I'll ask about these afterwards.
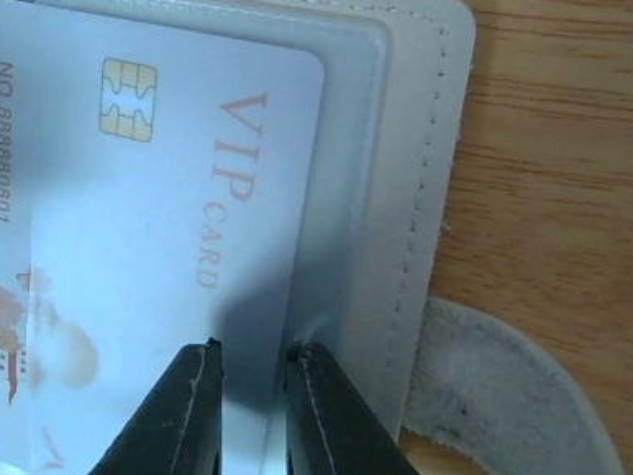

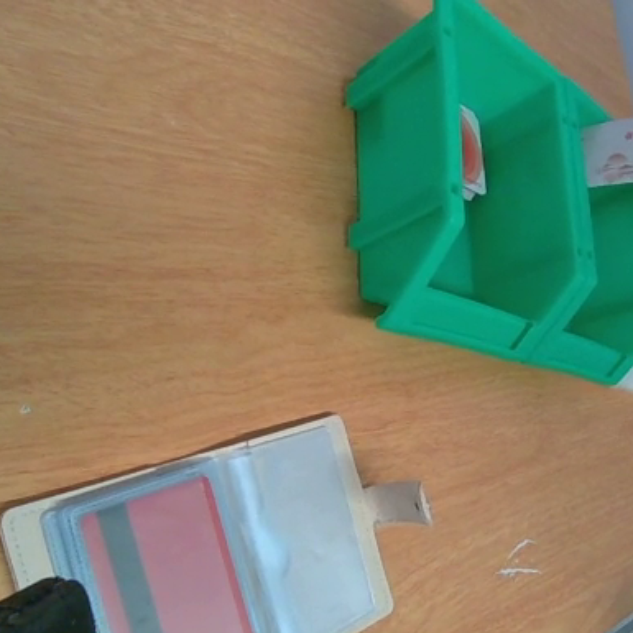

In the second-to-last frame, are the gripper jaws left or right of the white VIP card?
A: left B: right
B
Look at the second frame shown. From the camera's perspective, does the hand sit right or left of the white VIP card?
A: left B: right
A
